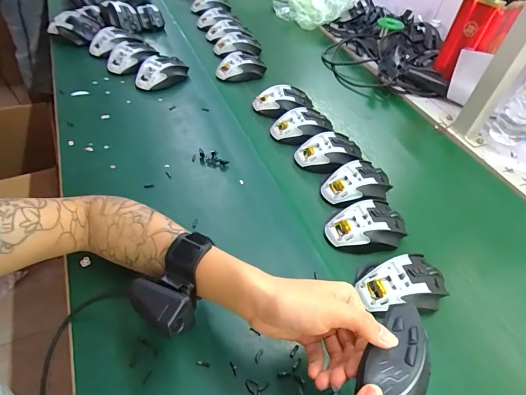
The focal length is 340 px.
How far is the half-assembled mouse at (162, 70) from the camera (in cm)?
69.9
